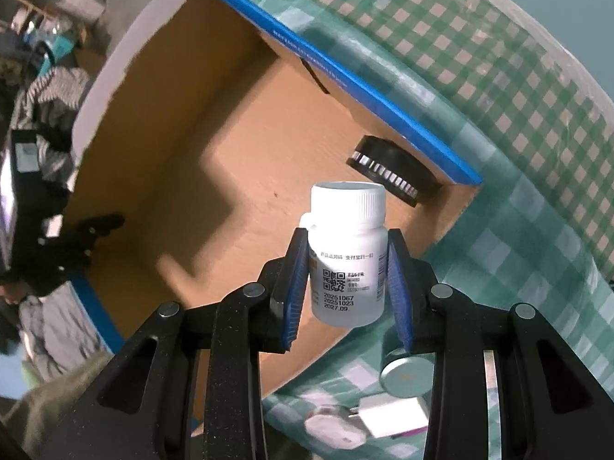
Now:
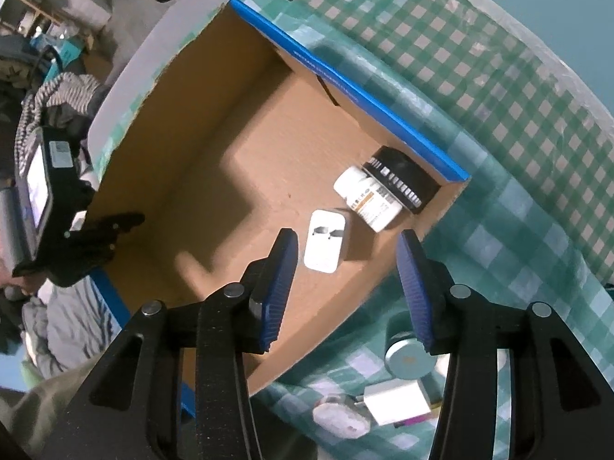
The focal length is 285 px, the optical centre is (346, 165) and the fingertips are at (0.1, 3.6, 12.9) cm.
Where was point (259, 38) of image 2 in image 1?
[240, 20]
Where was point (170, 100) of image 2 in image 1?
[146, 93]
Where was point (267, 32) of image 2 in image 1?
[248, 14]
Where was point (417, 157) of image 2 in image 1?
[416, 151]
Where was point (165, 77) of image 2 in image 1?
[135, 66]
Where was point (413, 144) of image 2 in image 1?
[412, 137]
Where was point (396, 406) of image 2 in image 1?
[393, 419]
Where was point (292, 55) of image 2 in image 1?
[274, 37]
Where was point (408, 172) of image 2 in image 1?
[398, 161]
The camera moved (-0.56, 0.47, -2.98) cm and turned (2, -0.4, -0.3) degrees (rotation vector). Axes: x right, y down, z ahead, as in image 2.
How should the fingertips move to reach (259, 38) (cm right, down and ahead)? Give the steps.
Match in image 1: (240, 20)
Lens distortion: too large to triangulate
Estimated depth ≈ 25.4 cm
Right of the camera ≈ -8.7 cm
Down from the camera ≈ -12.7 cm
From the fingertips = (right, down, depth) - fingertips = (-8.7, -12.7, 25.4) - (0.1, 3.6, 12.9) = (-8.8, -16.3, 12.5) cm
Between the fingers? no
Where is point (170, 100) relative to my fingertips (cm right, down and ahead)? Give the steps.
Match in image 1: (146, 93)
Lens distortion: too large to triangulate
Estimated depth ≈ 21.9 cm
Right of the camera ≈ -16.1 cm
Down from the camera ≈ -5.9 cm
From the fingertips = (right, down, depth) - fingertips = (-16.1, -5.9, 21.9) - (0.1, 3.6, 12.9) = (-16.2, -9.5, 9.0) cm
Between the fingers? no
